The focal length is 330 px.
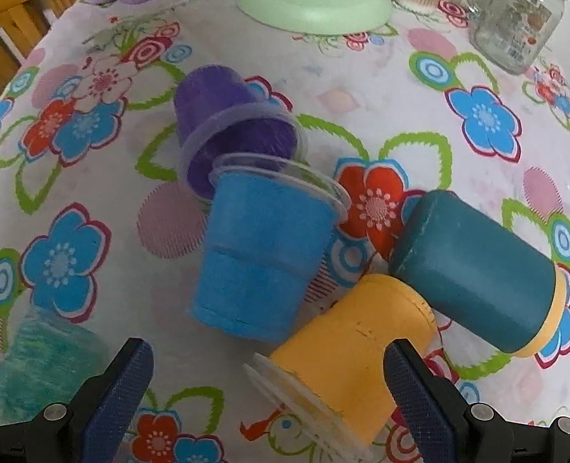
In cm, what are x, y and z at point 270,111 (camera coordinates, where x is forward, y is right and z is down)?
(16.5, -0.7, -6.3)

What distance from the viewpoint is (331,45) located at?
0.280m

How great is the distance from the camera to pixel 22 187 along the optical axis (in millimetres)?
226

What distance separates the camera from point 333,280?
20.2 centimetres

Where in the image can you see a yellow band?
(547,328)

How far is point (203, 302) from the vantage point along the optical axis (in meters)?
0.153

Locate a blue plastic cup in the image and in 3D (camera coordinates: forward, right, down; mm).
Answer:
[264, 256], at (148, -9, 11)

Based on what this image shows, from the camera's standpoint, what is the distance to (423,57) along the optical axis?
28.0 centimetres

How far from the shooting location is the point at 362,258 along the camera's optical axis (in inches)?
8.16

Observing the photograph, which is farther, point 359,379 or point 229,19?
point 229,19

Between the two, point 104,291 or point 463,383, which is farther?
point 104,291

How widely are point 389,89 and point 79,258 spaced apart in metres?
0.281

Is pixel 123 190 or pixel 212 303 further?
pixel 123 190

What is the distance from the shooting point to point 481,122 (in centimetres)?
25.3

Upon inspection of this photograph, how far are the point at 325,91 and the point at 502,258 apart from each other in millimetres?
186

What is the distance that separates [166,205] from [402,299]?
0.531 ft

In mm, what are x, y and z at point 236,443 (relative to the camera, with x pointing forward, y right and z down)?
(166, -28, 124)

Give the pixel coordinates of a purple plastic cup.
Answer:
[231,127]

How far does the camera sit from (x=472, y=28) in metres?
0.311

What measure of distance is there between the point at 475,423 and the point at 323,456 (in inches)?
5.23
